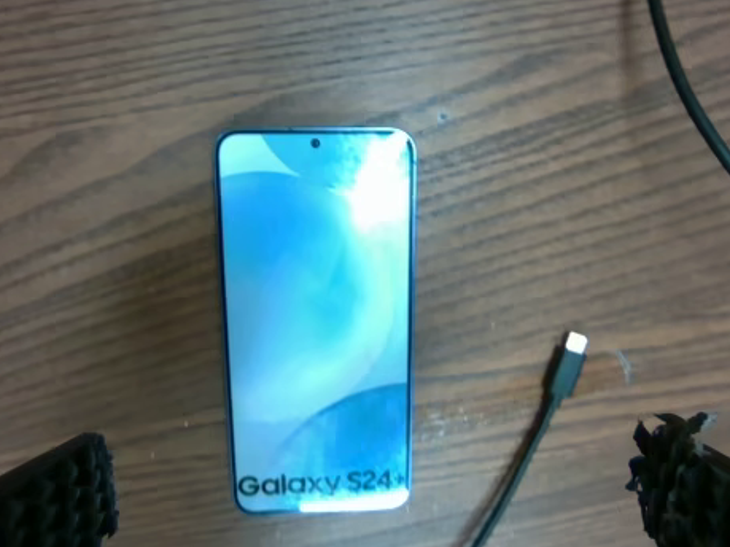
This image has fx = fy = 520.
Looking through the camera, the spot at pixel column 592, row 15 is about 8.0 inches away.
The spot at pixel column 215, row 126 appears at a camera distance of 7.8 inches.
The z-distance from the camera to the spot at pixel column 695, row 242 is 8.8 inches.
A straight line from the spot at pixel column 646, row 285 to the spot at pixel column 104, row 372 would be 9.2 inches long.
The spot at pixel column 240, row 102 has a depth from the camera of 7.7 inches.
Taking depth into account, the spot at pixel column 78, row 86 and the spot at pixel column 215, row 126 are 2.0 inches apart.
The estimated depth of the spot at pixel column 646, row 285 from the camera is 8.9 inches.
